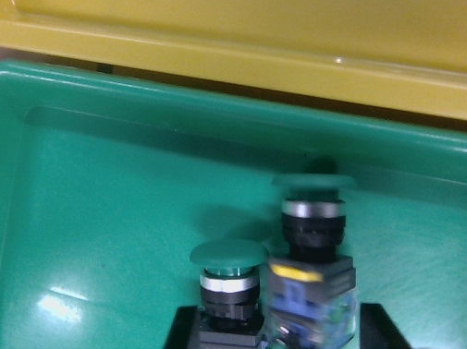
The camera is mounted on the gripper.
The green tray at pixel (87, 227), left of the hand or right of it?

Left for the green tray at pixel (87, 227).

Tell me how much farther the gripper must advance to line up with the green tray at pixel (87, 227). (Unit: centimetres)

Looks like 9.1 cm.

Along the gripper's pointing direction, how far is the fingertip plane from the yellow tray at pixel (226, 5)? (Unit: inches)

Close to 3.4 in.

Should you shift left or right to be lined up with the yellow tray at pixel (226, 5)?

I'm going with left.

